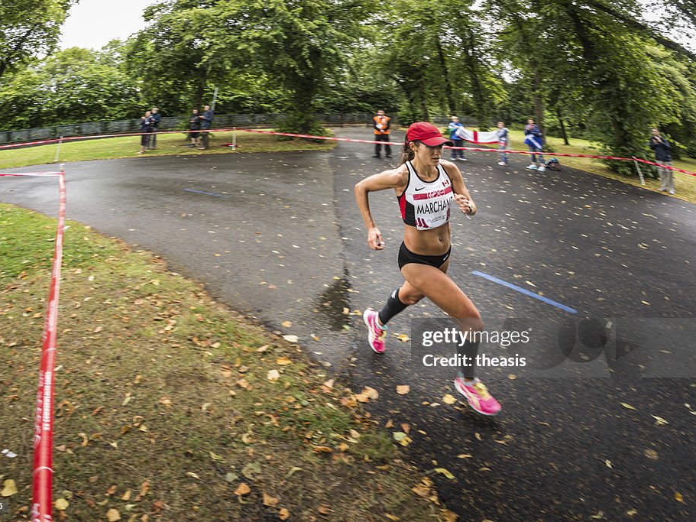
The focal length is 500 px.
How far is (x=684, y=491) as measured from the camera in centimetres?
375

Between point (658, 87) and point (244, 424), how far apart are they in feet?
67.3

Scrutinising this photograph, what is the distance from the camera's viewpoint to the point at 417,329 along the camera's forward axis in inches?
236

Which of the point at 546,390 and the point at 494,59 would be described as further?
the point at 494,59

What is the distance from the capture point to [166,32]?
20.9 metres

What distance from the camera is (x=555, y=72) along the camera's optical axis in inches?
786

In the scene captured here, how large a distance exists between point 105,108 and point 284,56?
19.3 m

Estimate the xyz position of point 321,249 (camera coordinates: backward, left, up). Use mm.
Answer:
(-8358, 454, 193)

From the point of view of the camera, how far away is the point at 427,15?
2578cm

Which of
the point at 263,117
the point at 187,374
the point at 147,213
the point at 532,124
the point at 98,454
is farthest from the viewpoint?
the point at 263,117

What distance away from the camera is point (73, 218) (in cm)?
941

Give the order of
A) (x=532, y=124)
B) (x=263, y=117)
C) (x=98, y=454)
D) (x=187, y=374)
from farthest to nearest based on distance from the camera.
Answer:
(x=263, y=117)
(x=532, y=124)
(x=187, y=374)
(x=98, y=454)

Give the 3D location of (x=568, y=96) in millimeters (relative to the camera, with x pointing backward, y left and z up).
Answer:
(-20360, -8899, 6650)

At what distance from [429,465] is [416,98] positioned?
3080cm

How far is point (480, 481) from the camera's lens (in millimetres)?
3761

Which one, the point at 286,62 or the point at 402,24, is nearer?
the point at 286,62

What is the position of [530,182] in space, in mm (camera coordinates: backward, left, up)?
(-15519, -5639, 2433)

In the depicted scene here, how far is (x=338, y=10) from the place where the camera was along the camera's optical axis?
21966mm

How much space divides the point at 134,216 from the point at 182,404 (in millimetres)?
6416

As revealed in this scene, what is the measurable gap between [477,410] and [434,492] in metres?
1.02

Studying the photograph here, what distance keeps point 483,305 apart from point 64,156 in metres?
19.6

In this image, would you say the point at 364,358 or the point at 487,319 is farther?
the point at 487,319

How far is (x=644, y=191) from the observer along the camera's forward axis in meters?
15.8
